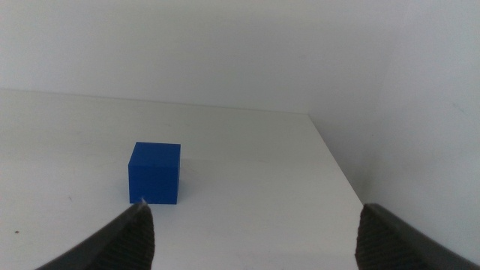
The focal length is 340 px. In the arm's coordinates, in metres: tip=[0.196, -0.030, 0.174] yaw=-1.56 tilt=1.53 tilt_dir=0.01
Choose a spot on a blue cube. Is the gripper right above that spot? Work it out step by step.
Blue cube: at (156, 172)
Where the gripper would land: below the image
Offset right in the image ≈ -0.085 m
Offset up in the image ≈ 0.221 m
Image right, in the arm's axes = (cos(yaw), sin(yaw)) = (cos(-1.56), sin(-1.56)) = (0.011, -1.000)
Image up, in the arm's axes = (-sin(yaw), cos(yaw)) = (1.000, 0.011)
Move = offset right × image right + offset up × image up = -0.085 × (0.011, -1.000) + 0.221 × (1.000, 0.011) = (0.220, 0.087) m
New position = tip + move = (0.196, -0.030) + (0.220, 0.087) = (0.416, 0.057) m
Length of the move = √(0.220² + 0.087²) = 0.237 m
Lined up (within 0.02 m)? 0.237 ≥ 0.02, so no
